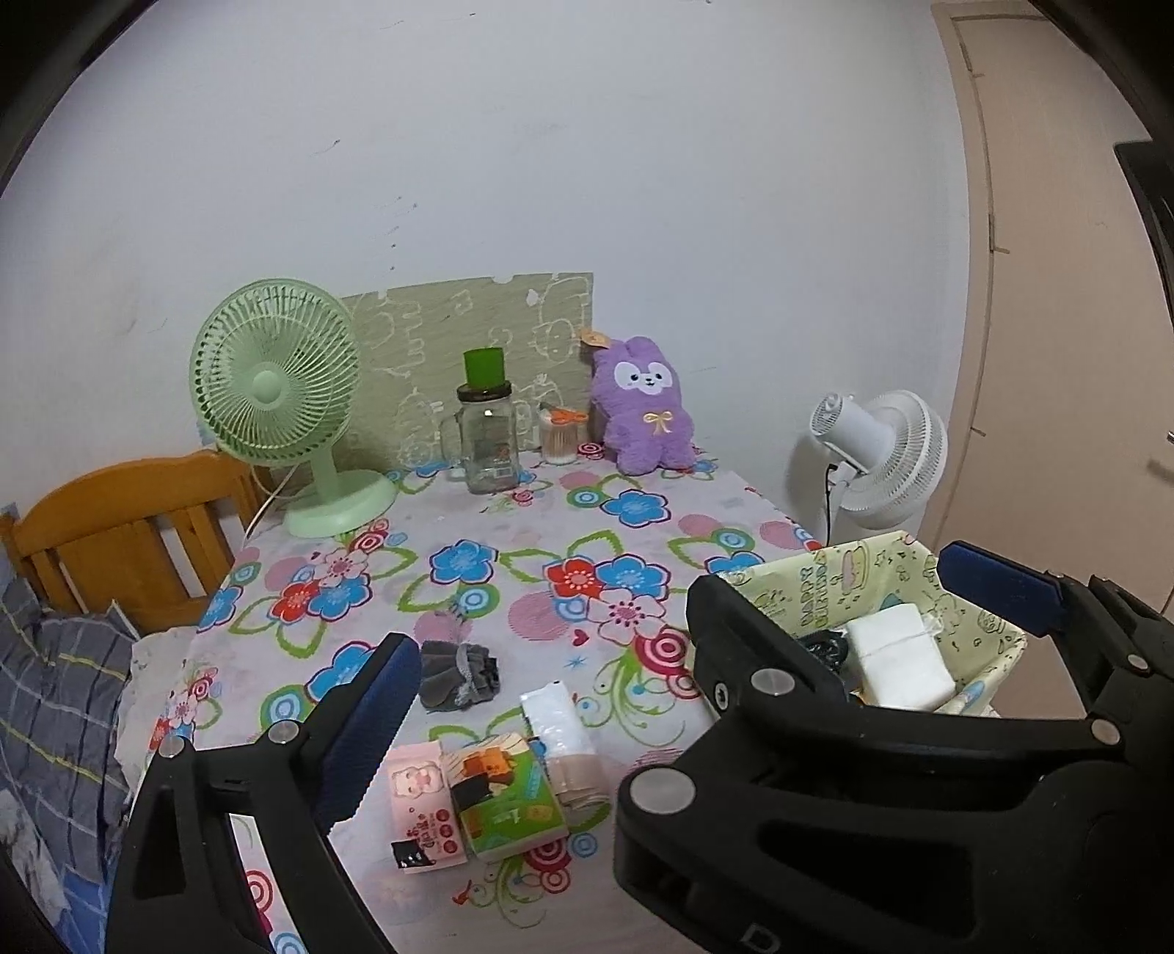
[request] Suppose the purple plush rabbit and the white tissue pack located at 560,730 were aligned directly in front of the lens, one behind the other. Which would hide the other, the purple plush rabbit or the white tissue pack located at 560,730?
[reply] The white tissue pack.
[request] In the camera image, which way does the gripper travel when it goes straight from the green desk fan located at 282,388 over to the white tissue pack located at 560,730: right or left?
[reply] Right.
[request] If this photo were flipped top-to-bottom, which side of the purple plush rabbit would the white floor fan located at 880,456 be on: right or left?
[reply] Right.
[request] Would nudging the purple plush rabbit rightward in the camera's view give it more room from the pink pack located at 425,803?
[reply] Yes.
[request] If you cropped inward from the left edge of this photo, which would be cut off first, the white floor fan located at 880,456 or the pink pack located at 425,803?
[reply] The pink pack.
